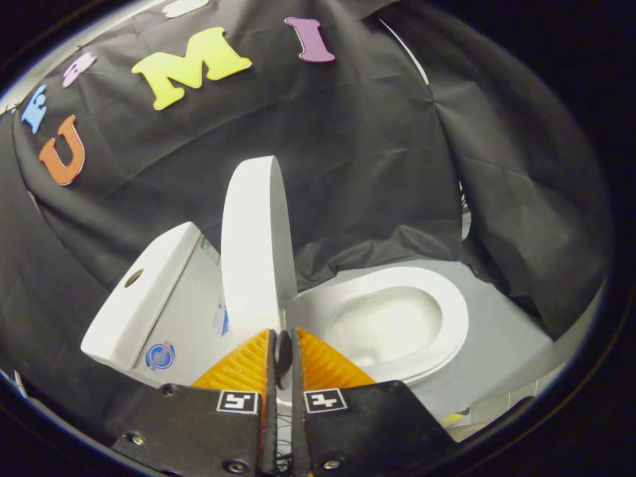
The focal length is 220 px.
Would you say the tank at 138,294 lies more than 10 cm from where the camera is?
(A) Yes
(B) No
A

Camera distance of the point at 131,113?
(A) 46.2 cm
(B) 25.0 cm
A

Is it the case that the point at 379,160 is closer to the camera than the point at 270,139?
(A) No
(B) Yes
A

How far does the point at 131,113 sit from the point at 270,139?
(A) 99.8 cm
(B) 59.0 cm
(C) 168.8 cm
B

Does the point at 401,281 or the point at 303,183 sit farther from the camera?
(A) the point at 401,281
(B) the point at 303,183
B

Measure the tank at 138,294 to the point at 379,160, straight line.
(A) 104.7 cm
(B) 213.3 cm
A

